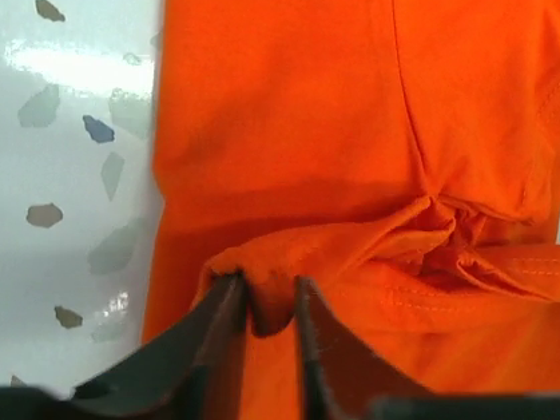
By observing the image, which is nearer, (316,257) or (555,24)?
(316,257)

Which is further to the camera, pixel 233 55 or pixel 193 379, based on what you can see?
pixel 233 55

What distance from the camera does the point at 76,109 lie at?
6.50 inches

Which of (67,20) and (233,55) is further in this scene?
(233,55)

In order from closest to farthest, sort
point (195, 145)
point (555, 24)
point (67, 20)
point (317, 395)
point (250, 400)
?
point (317, 395), point (67, 20), point (195, 145), point (250, 400), point (555, 24)

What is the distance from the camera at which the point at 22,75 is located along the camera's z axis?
0.156 metres

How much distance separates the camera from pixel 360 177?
20.6cm

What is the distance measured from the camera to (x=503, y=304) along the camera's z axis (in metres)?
0.218

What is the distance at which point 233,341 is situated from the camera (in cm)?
10.7

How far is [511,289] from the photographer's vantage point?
211 mm

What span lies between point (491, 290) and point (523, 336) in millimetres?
45

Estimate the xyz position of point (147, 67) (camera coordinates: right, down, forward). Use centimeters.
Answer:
(-4.4, -4.7, 17.2)

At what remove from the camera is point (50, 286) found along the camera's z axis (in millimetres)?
171

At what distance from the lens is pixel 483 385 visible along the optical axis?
0.238 m

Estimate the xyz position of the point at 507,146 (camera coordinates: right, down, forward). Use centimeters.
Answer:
(10.5, -2.9, 23.6)

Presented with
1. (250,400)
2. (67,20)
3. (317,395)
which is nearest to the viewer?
(317,395)

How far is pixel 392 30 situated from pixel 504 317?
13.1 cm

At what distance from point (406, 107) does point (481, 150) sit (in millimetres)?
45

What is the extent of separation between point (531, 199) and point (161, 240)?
172mm

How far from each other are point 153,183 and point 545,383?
0.212m

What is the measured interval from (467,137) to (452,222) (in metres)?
0.038

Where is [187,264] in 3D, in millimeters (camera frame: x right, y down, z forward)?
(-32, 19, 183)

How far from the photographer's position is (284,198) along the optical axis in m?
0.195
